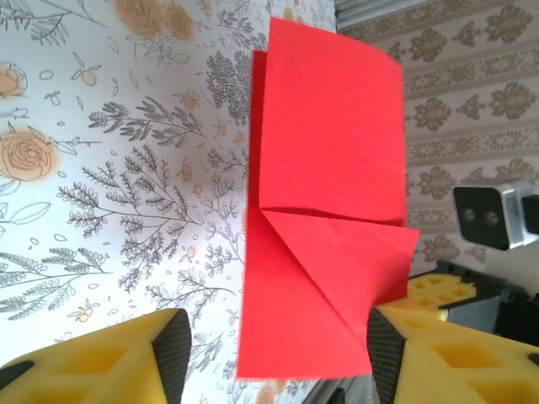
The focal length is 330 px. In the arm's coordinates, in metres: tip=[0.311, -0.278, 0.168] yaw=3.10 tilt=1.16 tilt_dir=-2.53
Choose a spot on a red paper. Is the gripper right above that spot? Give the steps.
Red paper: pixel (330, 243)
Where the gripper would land: (19, 293)
Offset right in the image ≈ 0.081 m
Offset up in the image ≈ 0.023 m
Image right, in the arm's axes = (cos(yaw), sin(yaw)) = (cos(3.10), sin(3.10)) = (-0.999, 0.042)
Image up, in the arm's axes = (-sin(yaw), cos(yaw)) = (-0.042, -0.999)
Move = offset right * image right + offset up * image up = 0.081 * (-0.999, 0.042) + 0.023 * (-0.042, -0.999) = (-0.082, -0.020) m
New position = tip + move = (0.311, -0.278) + (-0.082, -0.020) = (0.229, -0.298) m
Distance to move = sqrt((-0.082)^2 + (-0.020)^2) = 0.084 m
Lined up (within 0.02 m)? 0.084 >= 0.02, so no
